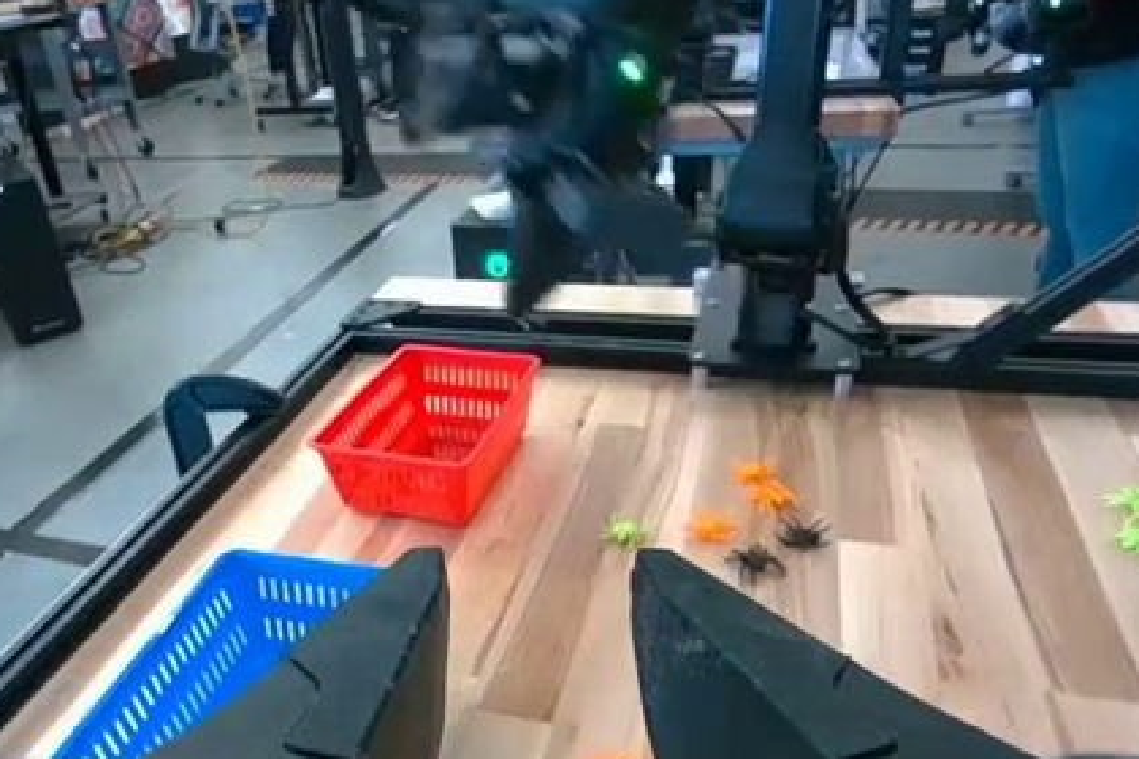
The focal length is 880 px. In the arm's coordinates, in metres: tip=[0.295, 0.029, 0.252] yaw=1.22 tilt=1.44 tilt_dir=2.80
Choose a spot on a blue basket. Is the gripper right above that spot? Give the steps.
Blue basket: pixel (267, 597)
Where the gripper would land: below the picture
Offset right in the picture ≈ -0.140 m
Offset up in the picture ≈ 0.293 m
Picture right, in the arm's axes = (cos(yaw), sin(yaw)) = (cos(1.22), sin(1.22)) = (0.344, 0.939)
Picture up, in the arm's axes = (-sin(yaw), cos(yaw)) = (-0.939, 0.344)
Move = offset right × picture right + offset up × picture up = -0.140 × (0.344, 0.939) + 0.293 × (-0.939, 0.344) = (-0.323, -0.031) m
New position = tip + move = (0.295, 0.029) + (-0.323, -0.031) = (-0.028, -0.002) m
Distance to move = √((-0.323)² + (-0.031)²) = 0.324 m
Lined up (within 0.02 m)? 0.324 ≥ 0.02, so no
